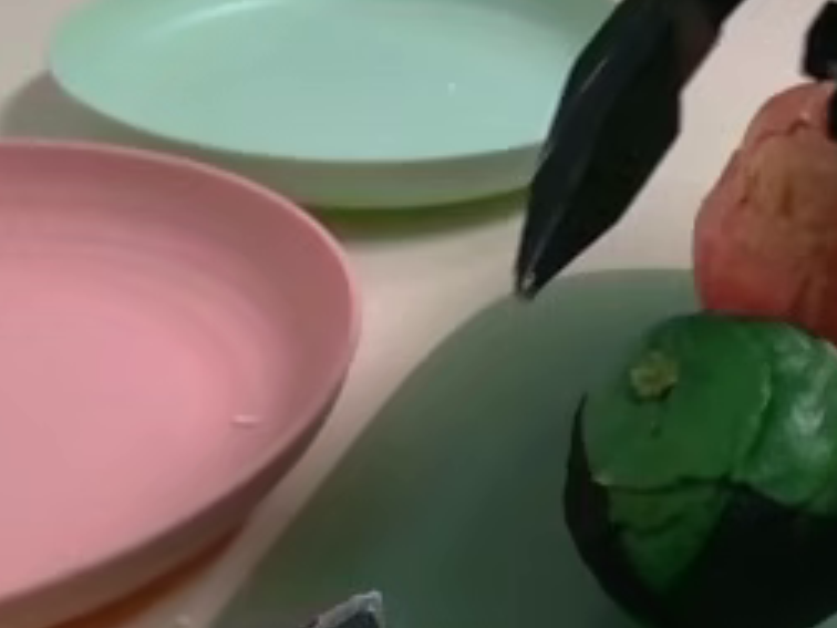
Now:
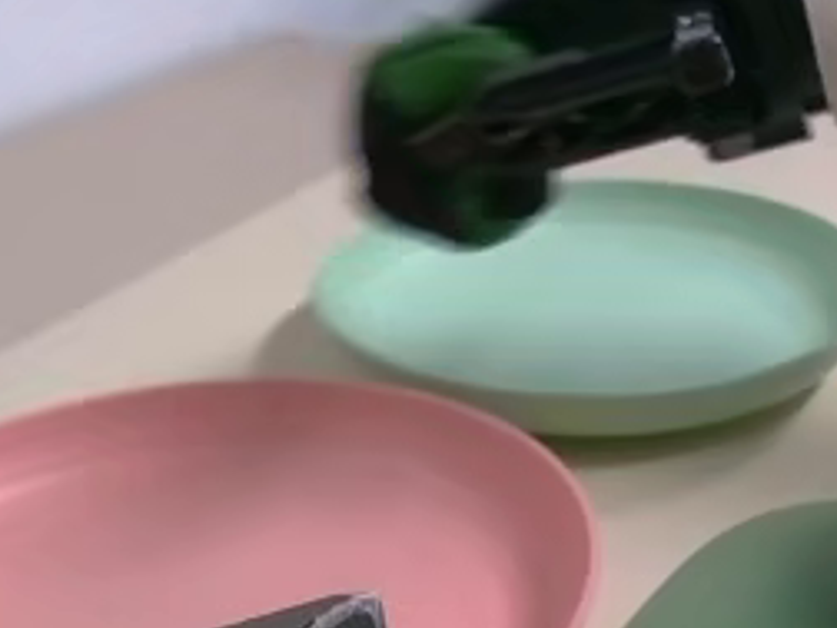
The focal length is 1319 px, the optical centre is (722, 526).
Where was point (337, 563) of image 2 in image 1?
[96, 330]
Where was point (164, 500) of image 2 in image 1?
out of view
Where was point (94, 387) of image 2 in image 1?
out of view
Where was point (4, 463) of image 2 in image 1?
out of view
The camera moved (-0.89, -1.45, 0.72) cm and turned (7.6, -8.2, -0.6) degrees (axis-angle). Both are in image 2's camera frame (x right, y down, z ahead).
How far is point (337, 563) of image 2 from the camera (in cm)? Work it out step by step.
In image 1: (96, 330)
Lens distortion: small
Corrected for the turn = (96, 330) rotated by (-7.6, 8.2, 0.6) degrees = (320, 507)
Shift in y = 507 - 563 = -56 px
Pixels from centre = 507 - 526 = -19 px
Depth = (focal length * move down - pixels from centre * move ahead) / shift = (1319 * (-1.45) - (-19) * 0.72) / (-56) = (-1912.55 - (-13.68)) / (-56) = -1898.87 / (-56) = 33.9 cm
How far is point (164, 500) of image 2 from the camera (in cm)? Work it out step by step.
In image 1: out of view, so can't triangulate
Estimated depth ~ 35.0 cm
